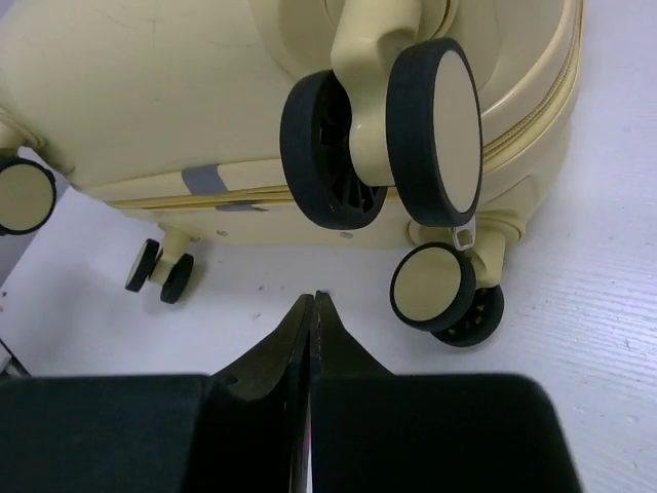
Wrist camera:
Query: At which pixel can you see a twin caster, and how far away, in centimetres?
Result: column 390, row 134, 10.2 cm
